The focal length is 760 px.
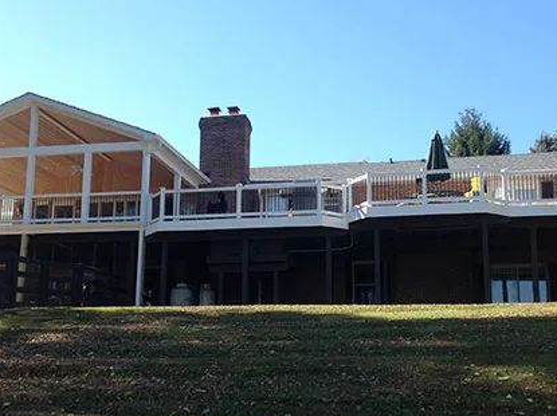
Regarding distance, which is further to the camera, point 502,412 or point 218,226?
point 218,226

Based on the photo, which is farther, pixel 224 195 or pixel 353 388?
pixel 224 195

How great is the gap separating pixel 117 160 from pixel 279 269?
7201 millimetres

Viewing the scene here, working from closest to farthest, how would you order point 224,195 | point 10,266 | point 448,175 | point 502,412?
1. point 502,412
2. point 10,266
3. point 448,175
4. point 224,195

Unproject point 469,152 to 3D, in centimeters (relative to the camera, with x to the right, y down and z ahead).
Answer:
(1113, -324, 4465)

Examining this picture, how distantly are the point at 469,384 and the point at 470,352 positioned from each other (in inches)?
55.9

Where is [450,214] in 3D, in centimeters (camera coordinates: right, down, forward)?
(389, 14, 1725)

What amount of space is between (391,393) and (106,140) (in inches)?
652

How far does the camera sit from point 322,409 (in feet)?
21.3

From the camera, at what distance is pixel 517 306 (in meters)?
13.0

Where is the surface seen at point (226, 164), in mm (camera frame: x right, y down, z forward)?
(-1660, -1379, 24125)

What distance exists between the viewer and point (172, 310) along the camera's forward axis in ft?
44.1

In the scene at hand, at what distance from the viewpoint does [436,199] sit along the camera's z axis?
1742 cm

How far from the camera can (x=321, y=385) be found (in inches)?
288

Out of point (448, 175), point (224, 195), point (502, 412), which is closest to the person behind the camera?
point (502, 412)

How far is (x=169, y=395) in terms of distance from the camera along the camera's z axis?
7157 mm

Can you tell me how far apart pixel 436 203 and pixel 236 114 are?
883 cm

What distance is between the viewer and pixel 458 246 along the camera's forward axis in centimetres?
1972

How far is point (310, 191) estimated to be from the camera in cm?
1912

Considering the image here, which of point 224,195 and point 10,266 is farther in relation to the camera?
point 224,195

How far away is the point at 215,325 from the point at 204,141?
13.9 meters

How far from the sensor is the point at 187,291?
1930cm

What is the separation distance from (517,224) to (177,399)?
12451 millimetres
